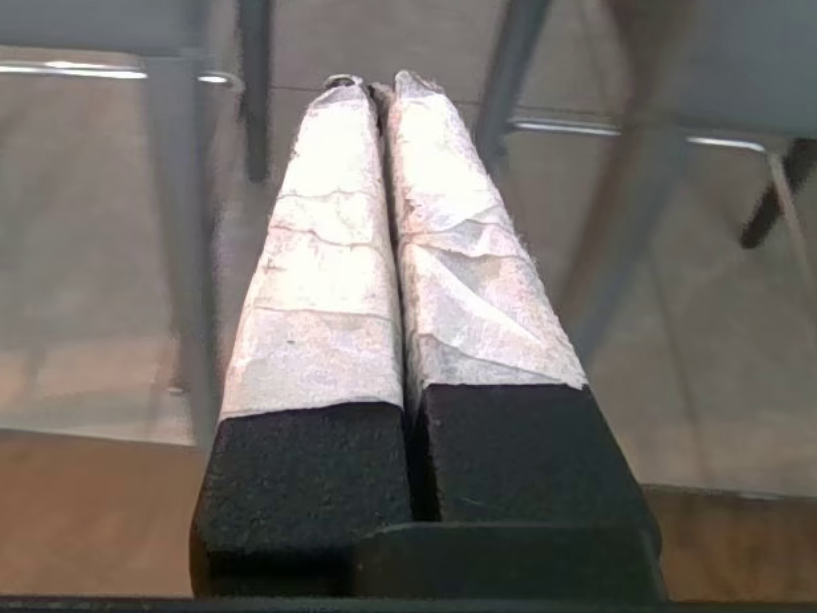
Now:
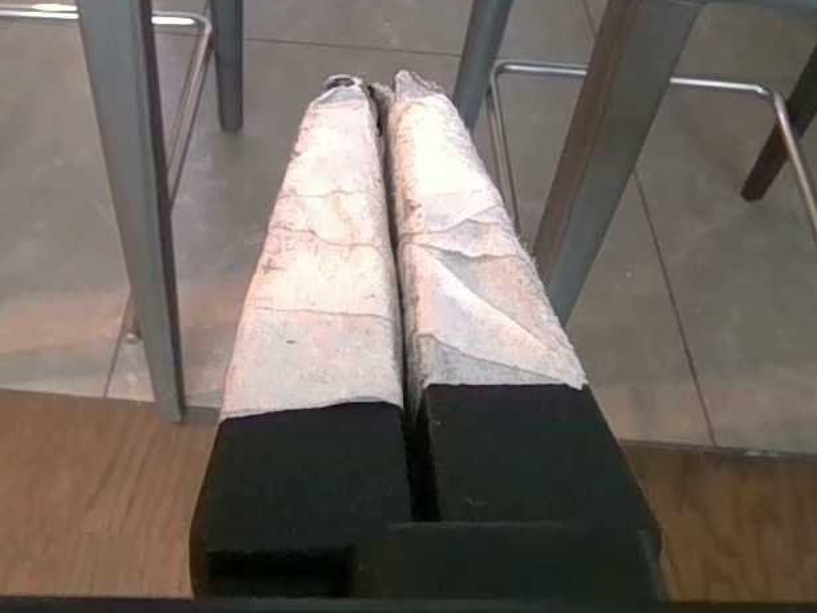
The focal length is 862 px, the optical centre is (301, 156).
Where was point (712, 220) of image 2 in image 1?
[712, 268]
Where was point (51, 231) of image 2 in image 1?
[90, 279]
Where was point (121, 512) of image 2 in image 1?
[164, 551]
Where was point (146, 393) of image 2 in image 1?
[187, 437]
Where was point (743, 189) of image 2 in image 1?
[741, 237]
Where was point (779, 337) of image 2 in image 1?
[774, 383]
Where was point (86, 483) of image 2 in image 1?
[131, 523]
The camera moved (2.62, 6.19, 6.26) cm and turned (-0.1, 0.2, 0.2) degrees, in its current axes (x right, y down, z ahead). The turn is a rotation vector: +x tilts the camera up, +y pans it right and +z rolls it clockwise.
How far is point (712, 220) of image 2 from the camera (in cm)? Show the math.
Same point in image 1: (712, 268)
Lens distortion: small
Without the rotation = (712, 268) rotated by (0.1, -0.2, -0.2) degrees = (709, 265)
Disparity in y = 265 − 220 = 45 px
Pixels from centre = 265 − 156 = 109 px
Depth = (focal length × move down − pixels from centre × move ahead) / disparity = (862 × 6.19 − 109 × 6.26) / 45 = (5335.78 − 682.34) / 45 = 4653.44 / 45 = 103.4 cm
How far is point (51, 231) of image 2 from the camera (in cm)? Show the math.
Same point in image 1: (90, 279)
Lens distortion: small
Without the rotation = (90, 279) rotated by (0.1, -0.2, -0.2) degrees = (87, 278)
Disparity in y = 278 − 231 = 47 px
Pixels from centre = 278 − 156 = 122 px
Depth = (focal length × move down − pixels from centre × move ahead) / disparity = (862 × 6.19 − 122 × 6.26) / 47 = (5335.78 − 763.72) / 47 = 4572.06 / 47 = 97.3 cm
